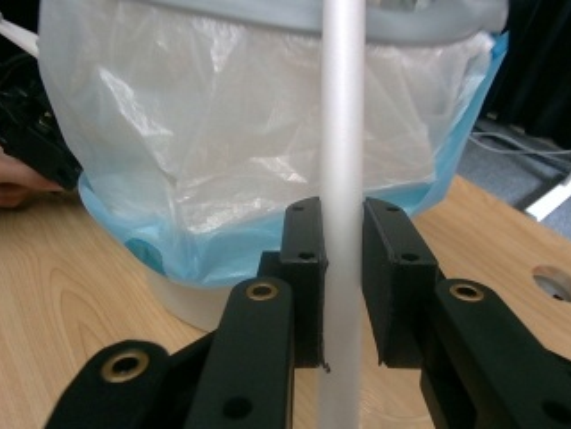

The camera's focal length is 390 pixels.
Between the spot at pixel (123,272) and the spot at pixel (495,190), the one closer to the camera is the spot at pixel (123,272).
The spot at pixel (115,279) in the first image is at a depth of thirty-five centimetres.
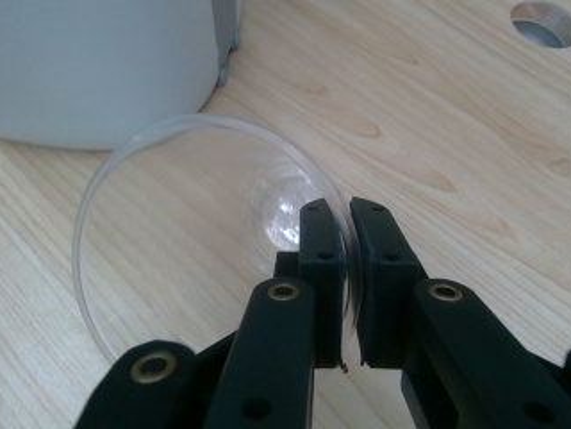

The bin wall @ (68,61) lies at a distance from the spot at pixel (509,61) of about twenty-five centimetres.
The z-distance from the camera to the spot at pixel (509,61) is twenty-five centimetres.
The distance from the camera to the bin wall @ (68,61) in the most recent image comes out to sixteen centimetres.
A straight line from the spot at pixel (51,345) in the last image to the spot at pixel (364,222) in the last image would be fifteen centimetres long.
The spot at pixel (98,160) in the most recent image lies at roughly twenty centimetres from the camera.
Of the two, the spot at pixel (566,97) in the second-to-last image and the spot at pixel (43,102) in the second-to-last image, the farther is the spot at pixel (566,97) in the second-to-last image.
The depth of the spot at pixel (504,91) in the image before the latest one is one hundred ninety-seven centimetres.
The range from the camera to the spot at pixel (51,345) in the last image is sixteen centimetres.
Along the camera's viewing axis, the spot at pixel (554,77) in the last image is twenty-four centimetres out.
